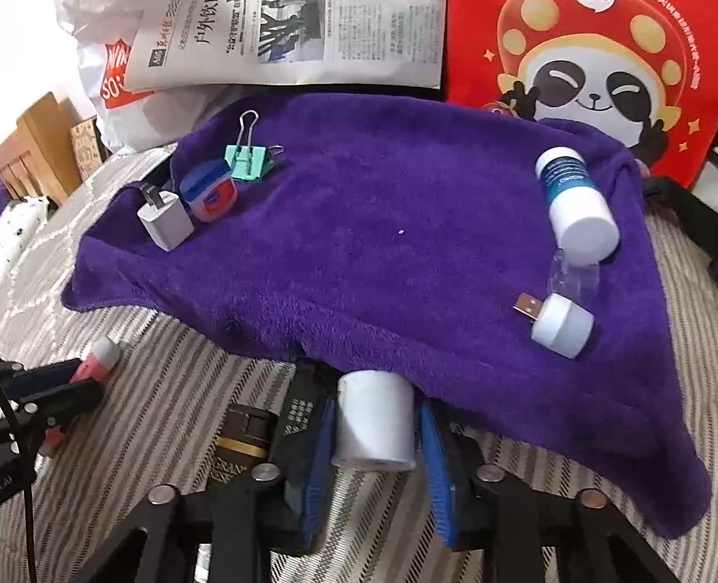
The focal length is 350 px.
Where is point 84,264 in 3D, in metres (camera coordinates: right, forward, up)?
(-0.182, 0.177, 0.022)

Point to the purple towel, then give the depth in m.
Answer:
(399, 274), 0.171 m

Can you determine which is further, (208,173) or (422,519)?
(208,173)

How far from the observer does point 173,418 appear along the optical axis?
0.14 m

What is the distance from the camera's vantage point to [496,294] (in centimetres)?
15.8

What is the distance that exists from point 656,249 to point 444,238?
16.0cm

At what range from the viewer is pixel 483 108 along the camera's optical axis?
0.758 ft

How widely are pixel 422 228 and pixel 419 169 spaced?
6.1 centimetres

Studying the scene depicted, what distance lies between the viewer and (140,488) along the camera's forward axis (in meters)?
0.12

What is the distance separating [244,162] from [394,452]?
0.23 m

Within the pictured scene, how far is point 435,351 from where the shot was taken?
0.350 ft

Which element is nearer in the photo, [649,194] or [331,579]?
[331,579]

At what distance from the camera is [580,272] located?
0.431 ft

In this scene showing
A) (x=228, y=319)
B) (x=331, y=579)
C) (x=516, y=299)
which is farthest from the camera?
(x=516, y=299)

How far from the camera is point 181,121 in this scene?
1.029 ft

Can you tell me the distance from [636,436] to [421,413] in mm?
78

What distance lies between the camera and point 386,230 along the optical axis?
0.19 meters

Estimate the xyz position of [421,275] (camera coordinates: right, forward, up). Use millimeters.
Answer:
(30, 169, 8)

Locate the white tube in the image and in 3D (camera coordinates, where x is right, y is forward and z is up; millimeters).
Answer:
[375,424], at (5, 102, -41)
